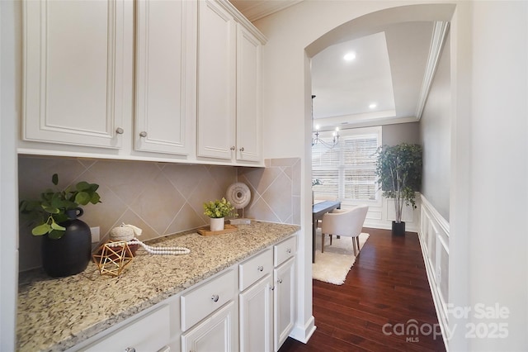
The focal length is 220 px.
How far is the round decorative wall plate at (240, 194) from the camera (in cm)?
188.3
